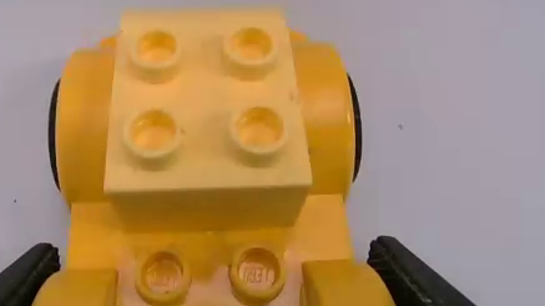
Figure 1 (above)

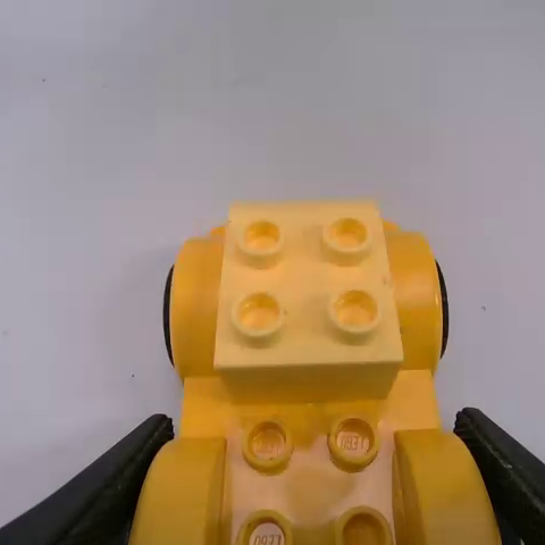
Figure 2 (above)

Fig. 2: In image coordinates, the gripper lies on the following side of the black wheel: right.
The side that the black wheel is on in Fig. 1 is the left.
